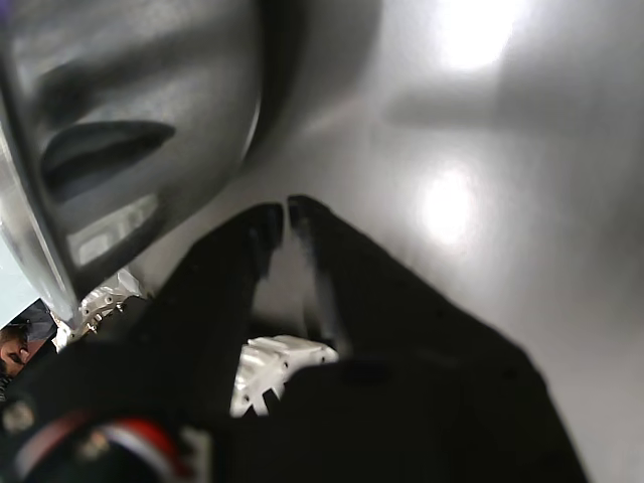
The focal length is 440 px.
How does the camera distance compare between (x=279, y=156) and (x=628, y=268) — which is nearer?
(x=628, y=268)

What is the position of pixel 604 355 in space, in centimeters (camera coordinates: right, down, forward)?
(10.7, 4.1, 12.3)

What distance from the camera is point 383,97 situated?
13.0cm

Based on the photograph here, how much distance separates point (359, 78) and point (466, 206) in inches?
2.12

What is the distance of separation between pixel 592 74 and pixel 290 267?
16.2 centimetres

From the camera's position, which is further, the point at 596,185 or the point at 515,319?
the point at 515,319

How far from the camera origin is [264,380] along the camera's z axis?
18.2cm

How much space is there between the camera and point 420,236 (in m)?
0.153

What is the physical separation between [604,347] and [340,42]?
0.141m

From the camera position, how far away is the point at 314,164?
0.543 feet

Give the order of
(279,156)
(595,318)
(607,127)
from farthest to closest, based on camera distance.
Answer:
1. (279,156)
2. (595,318)
3. (607,127)

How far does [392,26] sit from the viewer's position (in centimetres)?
11.3

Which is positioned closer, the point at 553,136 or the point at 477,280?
the point at 553,136

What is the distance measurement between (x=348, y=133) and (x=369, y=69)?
2.6 cm

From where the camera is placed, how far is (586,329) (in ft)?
0.408

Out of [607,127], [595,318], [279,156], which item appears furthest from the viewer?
[279,156]

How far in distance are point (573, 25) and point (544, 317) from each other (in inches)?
3.92

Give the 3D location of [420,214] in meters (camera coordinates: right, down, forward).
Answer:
(0.038, -0.010, 0.148)

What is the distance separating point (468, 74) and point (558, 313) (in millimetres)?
86

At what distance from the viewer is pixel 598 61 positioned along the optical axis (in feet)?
0.266

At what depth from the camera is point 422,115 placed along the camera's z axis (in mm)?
126

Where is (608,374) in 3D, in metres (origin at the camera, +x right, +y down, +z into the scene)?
(0.113, 0.050, 0.125)

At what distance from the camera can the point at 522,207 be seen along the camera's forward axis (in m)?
0.121
